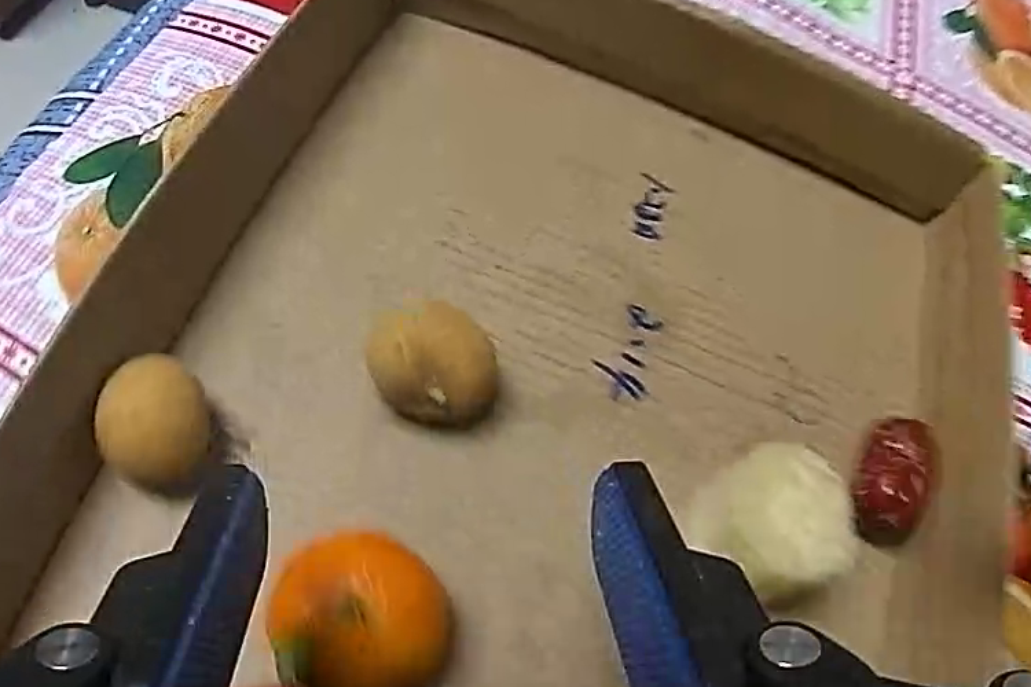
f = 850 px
Is the small tan round fruit seen at x=435, y=364 thinner than 0.04 meters in width?
Yes.
Which lateral direction should the orange fruit seen at x=358, y=620 be displaced in so that it is horizontally centred in the frame, the camera remaining stationary?
right
Where the small tan round fruit seen at x=435, y=364 currently is, that's where the orange fruit seen at x=358, y=620 should go; what's the move in the camera's left/right, up/down and forward/back directions? (in m) Count right and down and forward as positive.
[0.014, -0.042, 0.038]
